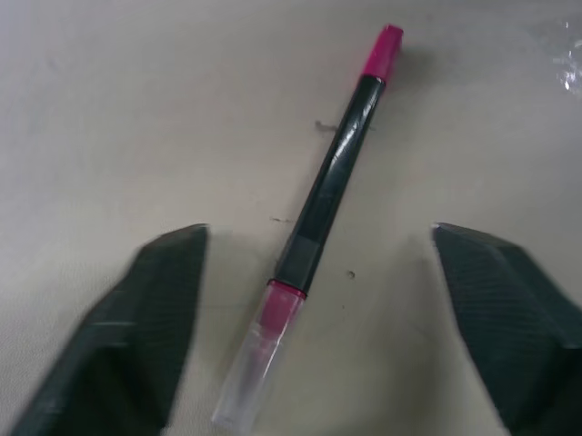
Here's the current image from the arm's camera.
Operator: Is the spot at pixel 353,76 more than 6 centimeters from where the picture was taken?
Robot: Yes
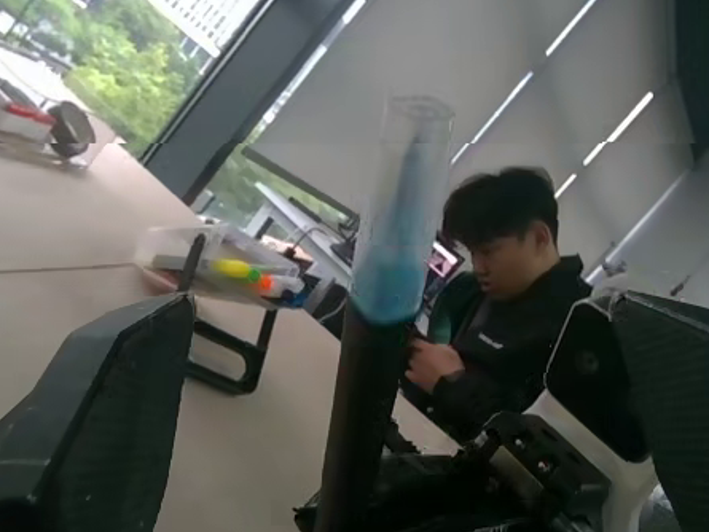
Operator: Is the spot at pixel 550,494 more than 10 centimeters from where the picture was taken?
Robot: Yes
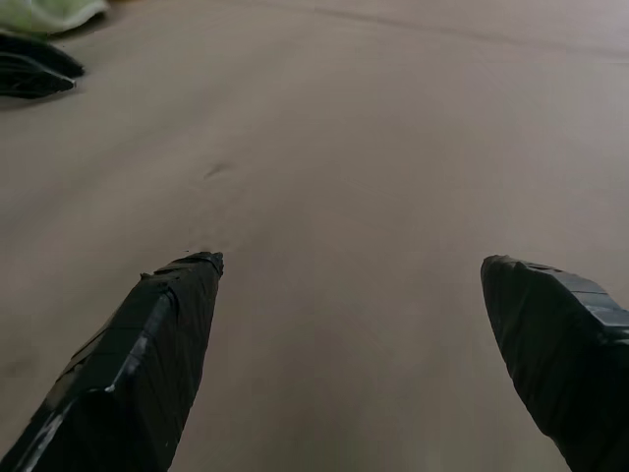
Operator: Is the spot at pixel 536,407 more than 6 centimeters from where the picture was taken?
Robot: Yes
